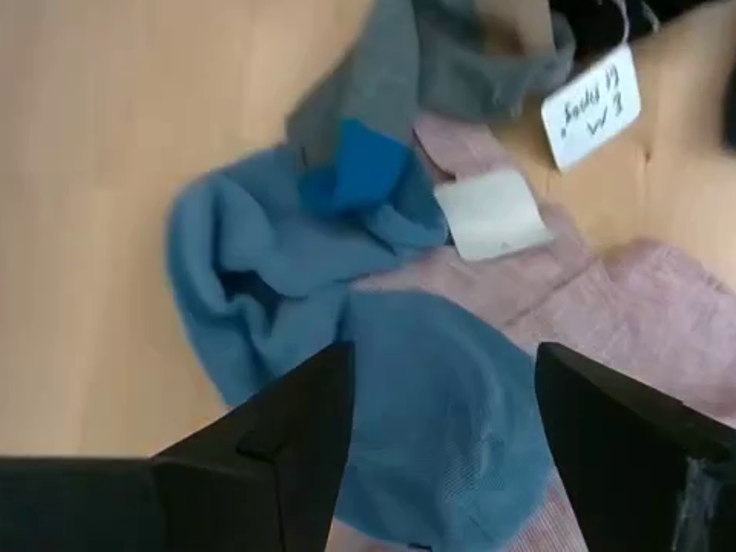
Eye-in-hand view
Is distance camera to the spot at pixel (233, 118) smaller than 15 centimetres?
Options: No | Yes
No
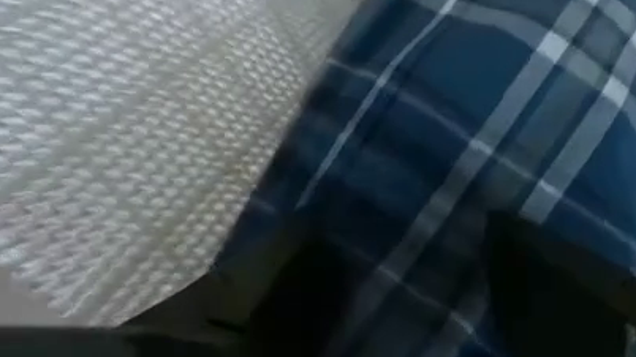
Is distance camera to the spot at pixel (562, 256) smaller than 6 centimetres?
Options: No | Yes
No
